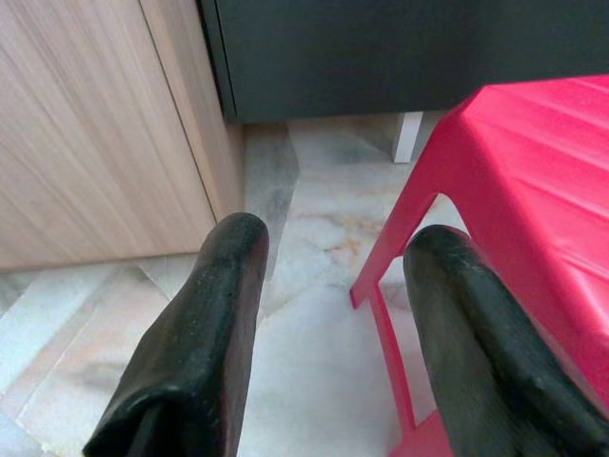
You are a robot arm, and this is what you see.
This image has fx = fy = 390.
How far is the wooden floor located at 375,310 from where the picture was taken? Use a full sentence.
I can't tell, because I don't see any wooden floor.
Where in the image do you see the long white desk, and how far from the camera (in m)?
This photo doesn't show any long white desk.
Find the marble floor and give the pixel.
314,239
